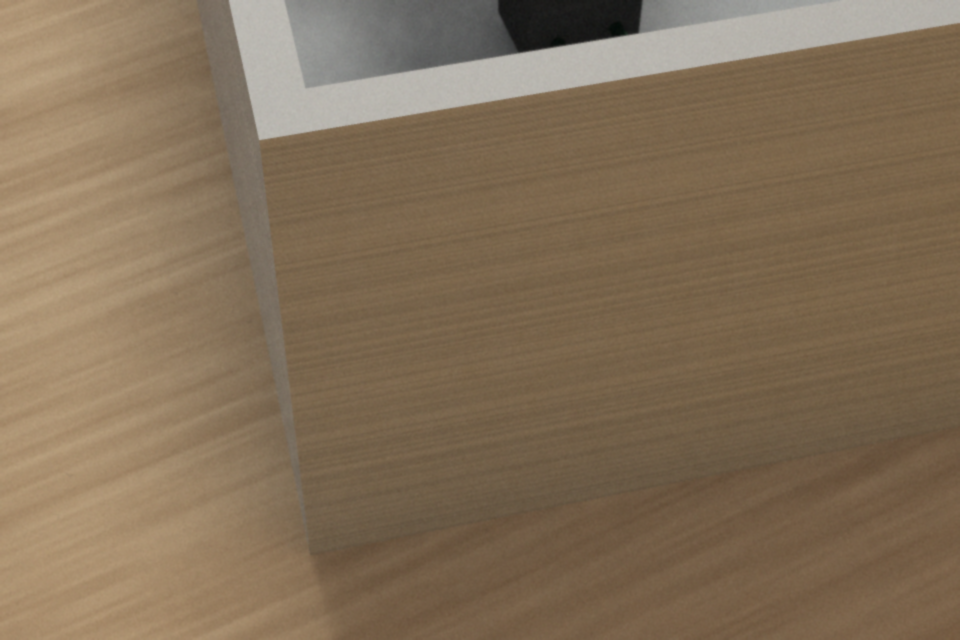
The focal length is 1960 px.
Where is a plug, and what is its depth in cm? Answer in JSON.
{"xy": [567, 21], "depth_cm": 58.8}
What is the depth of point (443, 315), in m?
0.435
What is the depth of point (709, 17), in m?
0.618
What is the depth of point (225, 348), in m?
0.549
